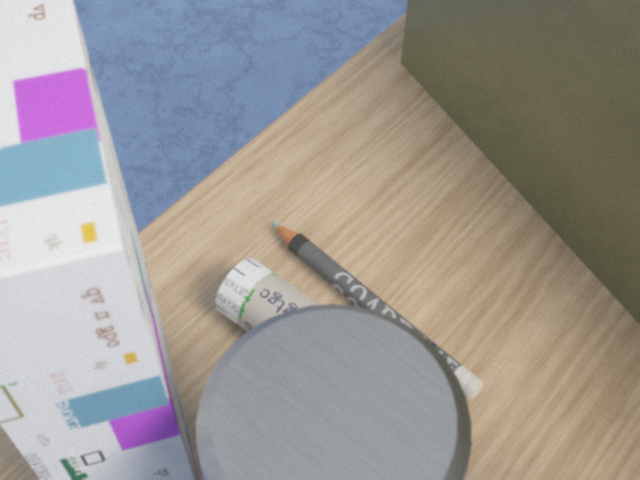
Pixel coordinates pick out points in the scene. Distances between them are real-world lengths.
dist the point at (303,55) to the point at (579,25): 115.5 centimeters
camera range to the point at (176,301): 35.8 centimeters
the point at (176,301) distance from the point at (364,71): 16.8 centimeters
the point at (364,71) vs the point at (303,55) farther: The point at (303,55)
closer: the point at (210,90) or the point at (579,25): The point at (579,25)
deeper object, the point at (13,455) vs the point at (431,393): The point at (13,455)
